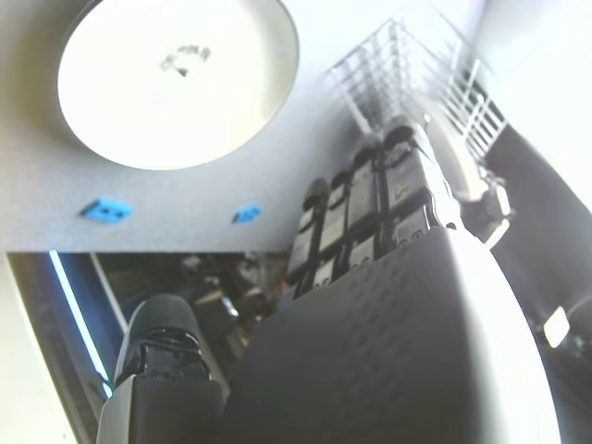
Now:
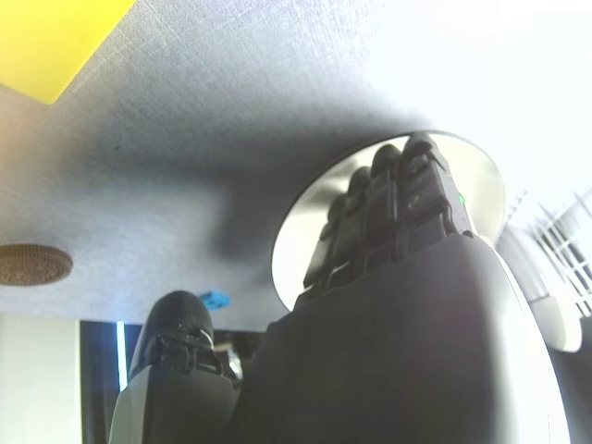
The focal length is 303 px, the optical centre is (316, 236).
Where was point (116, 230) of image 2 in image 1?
out of view
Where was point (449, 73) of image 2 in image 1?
out of view
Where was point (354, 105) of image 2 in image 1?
out of view
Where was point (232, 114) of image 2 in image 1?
out of view
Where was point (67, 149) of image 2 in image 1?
out of view
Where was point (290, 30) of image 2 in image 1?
out of view
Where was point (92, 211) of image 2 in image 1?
out of view
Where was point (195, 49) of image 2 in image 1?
out of view
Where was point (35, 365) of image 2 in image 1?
out of view
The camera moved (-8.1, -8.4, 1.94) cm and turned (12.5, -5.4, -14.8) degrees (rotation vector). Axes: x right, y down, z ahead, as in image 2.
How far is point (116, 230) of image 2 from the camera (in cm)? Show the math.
Match in image 1: out of view, so can't triangulate
Depth by eye ~ 19.0 cm
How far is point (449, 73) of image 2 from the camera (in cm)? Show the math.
Match in image 1: out of view, so can't triangulate
Depth by eye ~ 15.8 cm
